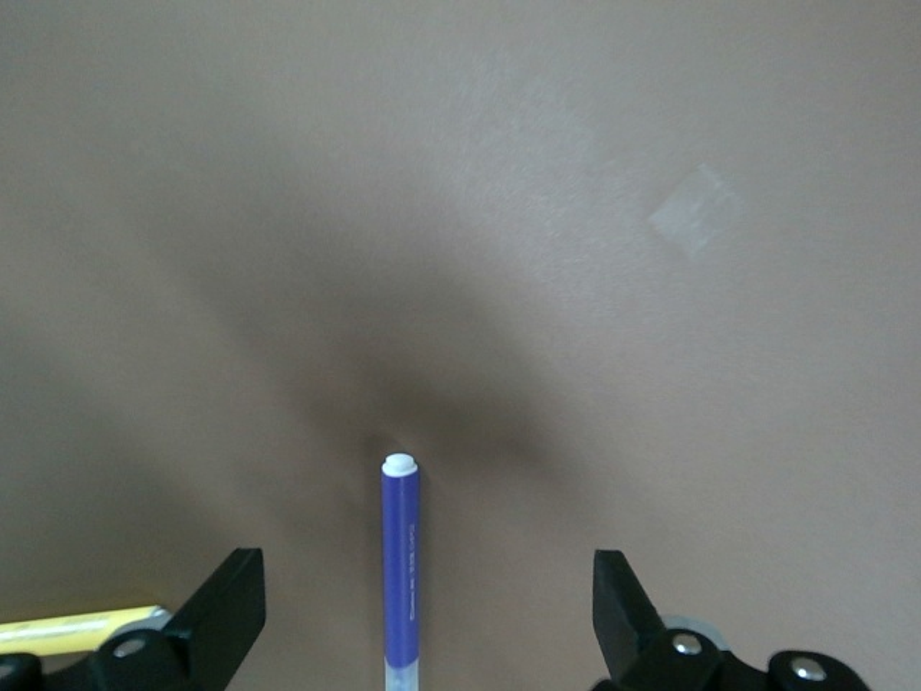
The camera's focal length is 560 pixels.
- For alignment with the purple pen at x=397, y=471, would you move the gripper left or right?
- Left!
